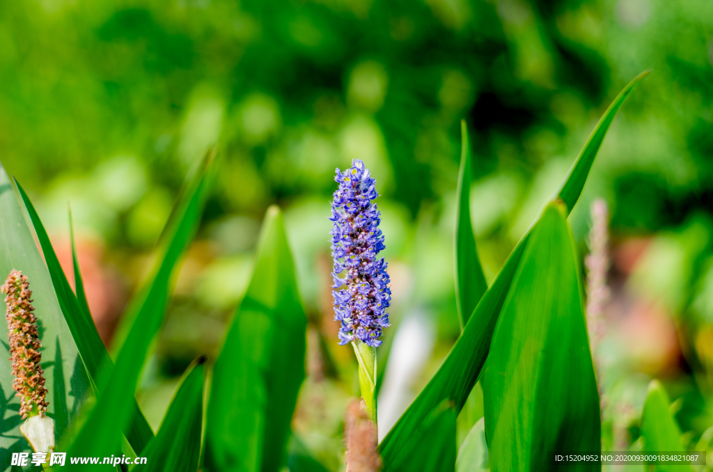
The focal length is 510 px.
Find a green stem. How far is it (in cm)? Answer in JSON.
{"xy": [367, 376], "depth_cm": 29.6}
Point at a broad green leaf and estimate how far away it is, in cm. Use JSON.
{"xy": [140, 334], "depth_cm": 23.3}
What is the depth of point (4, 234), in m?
0.334
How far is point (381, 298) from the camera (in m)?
0.301
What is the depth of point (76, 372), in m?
0.326
